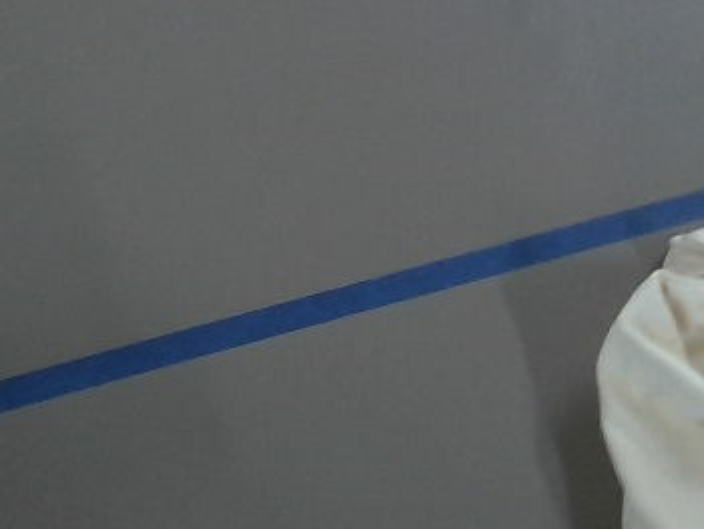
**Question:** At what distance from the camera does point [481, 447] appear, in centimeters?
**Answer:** I'd estimate 30.4 cm.

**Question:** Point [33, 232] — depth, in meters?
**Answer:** That's 0.315 m.

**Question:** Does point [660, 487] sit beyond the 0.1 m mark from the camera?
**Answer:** yes

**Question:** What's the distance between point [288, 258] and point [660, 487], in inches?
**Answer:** Straight line: 5.5 in.

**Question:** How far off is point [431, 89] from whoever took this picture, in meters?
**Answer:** It's roughly 0.324 m from the lens.

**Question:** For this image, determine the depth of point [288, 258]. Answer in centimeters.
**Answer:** Roughly 31.4 cm from the viewpoint.

